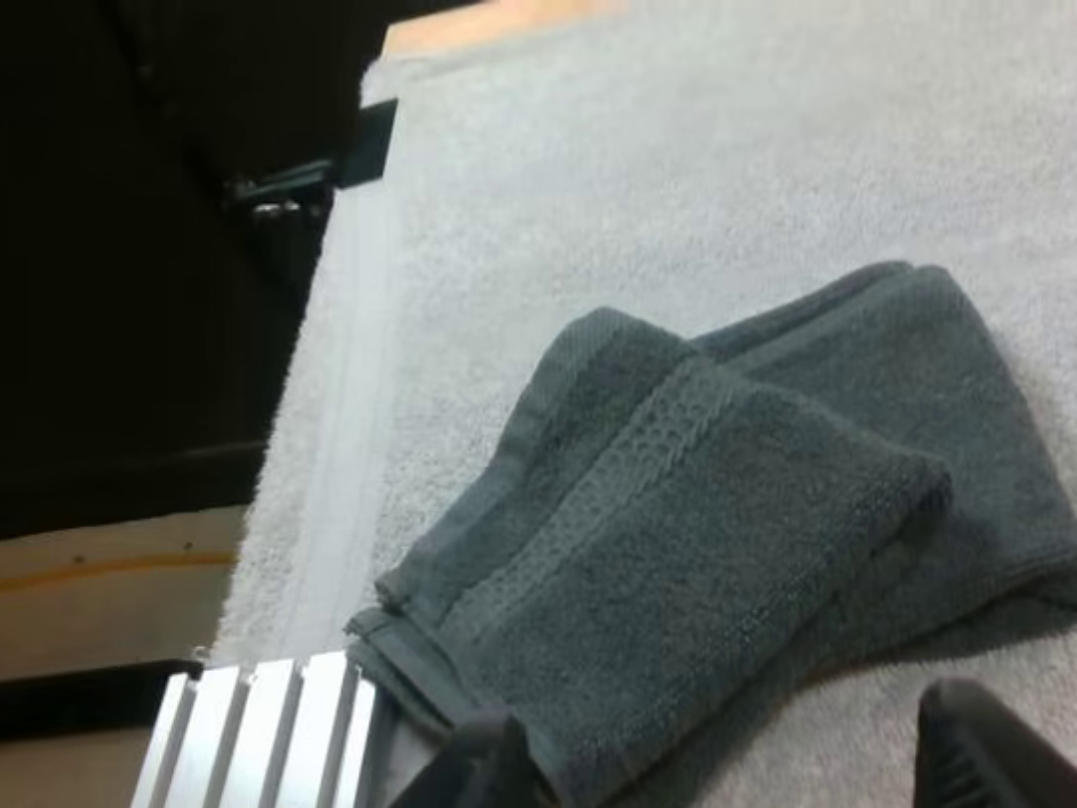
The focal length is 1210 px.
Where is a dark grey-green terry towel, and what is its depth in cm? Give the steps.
Location: (808, 489)
Edge pixels: (397, 700), (1007, 374)
Size in the image = sqrt((1007 - 397)**2 + (700 - 374)**2) = 692 px
Actual size ~ 21.9 cm
Distance from the camera = focal length * actual size / size in the image = 1210 * 21.9 / 692 = 38.3 cm
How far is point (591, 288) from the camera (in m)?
0.51
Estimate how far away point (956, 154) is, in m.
0.51
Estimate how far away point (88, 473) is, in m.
1.60
